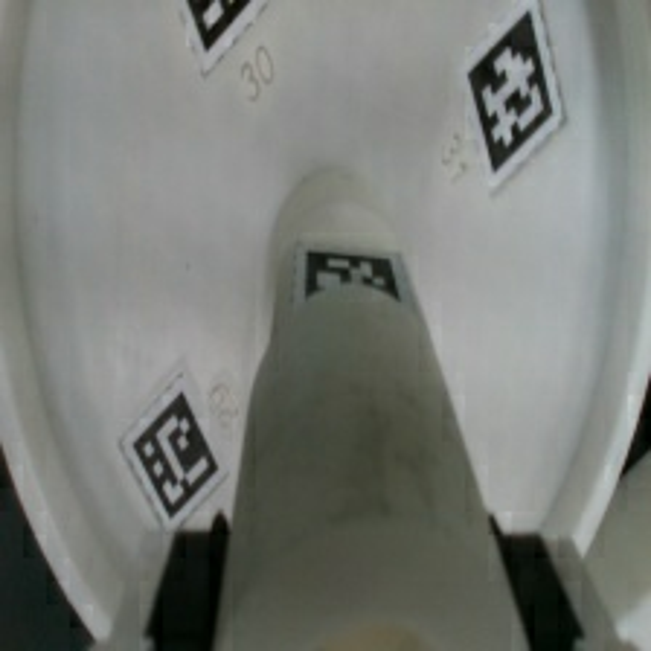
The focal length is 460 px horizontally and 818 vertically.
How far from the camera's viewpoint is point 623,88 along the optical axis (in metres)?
0.135

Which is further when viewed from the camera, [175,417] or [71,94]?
[175,417]

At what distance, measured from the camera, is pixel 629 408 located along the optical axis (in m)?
0.148

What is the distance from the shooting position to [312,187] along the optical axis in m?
0.136

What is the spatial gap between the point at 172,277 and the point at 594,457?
0.464 feet

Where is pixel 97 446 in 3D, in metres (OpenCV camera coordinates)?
(-0.075, 0.023, 0.148)

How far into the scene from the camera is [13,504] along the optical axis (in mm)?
157

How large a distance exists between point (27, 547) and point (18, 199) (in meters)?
0.074

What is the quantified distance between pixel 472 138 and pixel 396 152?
2.3 cm

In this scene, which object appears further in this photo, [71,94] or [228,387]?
[228,387]

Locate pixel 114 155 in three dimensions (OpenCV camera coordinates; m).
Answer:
(-0.061, -0.026, 0.131)

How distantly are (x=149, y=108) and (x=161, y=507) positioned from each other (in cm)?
7.4

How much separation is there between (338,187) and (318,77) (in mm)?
19

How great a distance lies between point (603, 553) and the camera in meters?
0.168

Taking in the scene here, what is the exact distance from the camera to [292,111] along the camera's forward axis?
0.133m

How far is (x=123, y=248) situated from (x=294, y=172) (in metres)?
0.052

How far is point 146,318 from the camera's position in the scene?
142 mm

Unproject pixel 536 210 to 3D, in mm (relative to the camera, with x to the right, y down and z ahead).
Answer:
(65, -19, 145)

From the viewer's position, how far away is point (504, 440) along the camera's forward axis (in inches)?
6.31

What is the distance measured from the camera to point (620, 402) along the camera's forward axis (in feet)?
0.489
